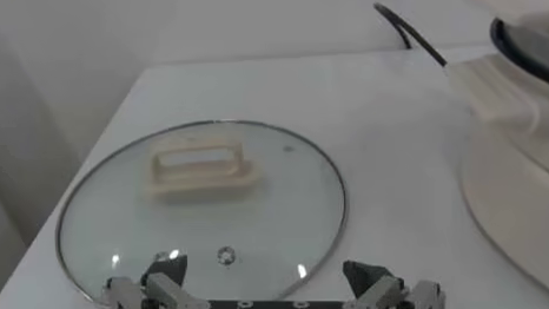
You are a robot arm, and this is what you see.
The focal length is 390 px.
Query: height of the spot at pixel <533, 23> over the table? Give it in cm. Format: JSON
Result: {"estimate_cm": 18.6}
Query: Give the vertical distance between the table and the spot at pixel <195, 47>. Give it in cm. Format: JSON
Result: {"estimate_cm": 2.8}
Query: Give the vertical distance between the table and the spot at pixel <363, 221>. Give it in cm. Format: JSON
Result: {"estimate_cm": 0.0}
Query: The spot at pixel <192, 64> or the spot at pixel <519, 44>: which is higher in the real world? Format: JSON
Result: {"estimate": "spot at pixel <519, 44>"}
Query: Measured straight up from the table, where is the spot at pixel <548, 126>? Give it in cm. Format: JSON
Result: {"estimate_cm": 12.6}
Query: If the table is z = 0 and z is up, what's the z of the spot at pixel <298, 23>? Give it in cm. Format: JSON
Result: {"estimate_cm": 5.3}
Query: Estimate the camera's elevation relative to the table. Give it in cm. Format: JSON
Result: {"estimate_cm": 26.1}
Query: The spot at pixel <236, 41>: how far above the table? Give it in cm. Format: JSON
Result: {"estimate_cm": 3.2}
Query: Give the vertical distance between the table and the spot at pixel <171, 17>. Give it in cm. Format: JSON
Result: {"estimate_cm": 7.8}
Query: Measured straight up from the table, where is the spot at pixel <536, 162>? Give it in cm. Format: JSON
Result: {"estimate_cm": 9.1}
